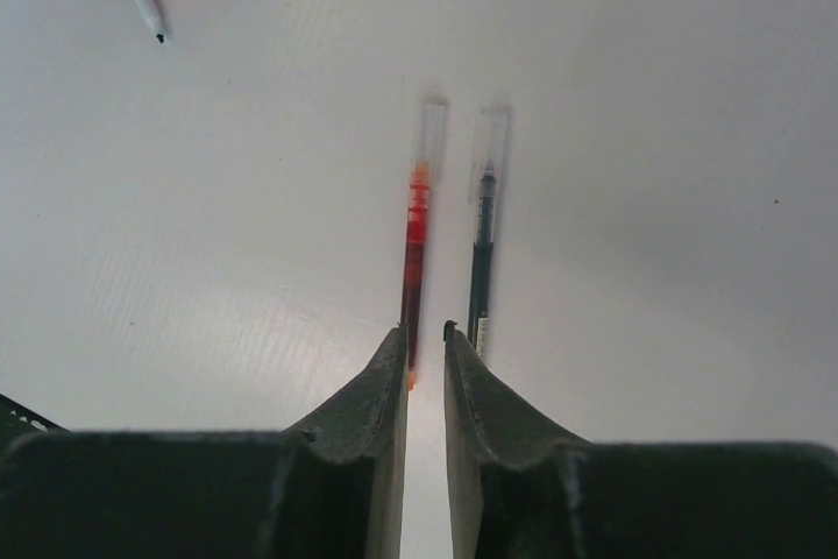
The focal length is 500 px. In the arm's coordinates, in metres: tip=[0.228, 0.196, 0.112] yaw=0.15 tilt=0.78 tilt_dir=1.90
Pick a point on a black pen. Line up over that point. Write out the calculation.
Black pen: at (480, 257)
Going straight down, the gripper lands at: (466, 286)
Offset right in the picture ≈ 0.006 m
Offset up in the picture ≈ 0.015 m
Picture right, in the arm's axes = (cos(yaw), sin(yaw)) = (cos(0.15), sin(0.15)) = (0.989, 0.149)
Picture up, in the arm's axes = (-sin(yaw), cos(yaw)) = (-0.149, 0.989)
Move = offset right × picture right + offset up × picture up = 0.006 × (0.989, 0.149) + 0.015 × (-0.149, 0.989) = (0.004, 0.016) m
New position = tip + move = (0.228, 0.196) + (0.004, 0.016) = (0.232, 0.212) m
Distance to move = √(0.004² + 0.016²) = 0.016 m
Lined up before the move (within 0.02 m)? 0.016 < 0.02, so yes
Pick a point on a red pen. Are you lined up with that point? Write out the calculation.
Red pen: at (414, 249)
Going straight down, the gripper lands at: (466, 286)
Offset right in the picture ≈ -0.026 m
Offset up in the picture ≈ 0.019 m
Picture right, in the arm's axes = (cos(yaw), sin(yaw)) = (cos(0.15), sin(0.15)) = (0.989, 0.149)
Picture up, in the arm's axes = (-sin(yaw), cos(yaw)) = (-0.149, 0.989)
Move = offset right × picture right + offset up × picture up = -0.026 × (0.989, 0.149) + 0.019 × (-0.149, 0.989) = (-0.029, 0.015) m
New position = tip + move = (0.228, 0.196) + (-0.029, 0.015) = (0.199, 0.211) m
Distance to move = √((-0.029)² + 0.015²) = 0.033 m
Lined up (within 0.02 m)? 0.033 ≥ 0.02, so no
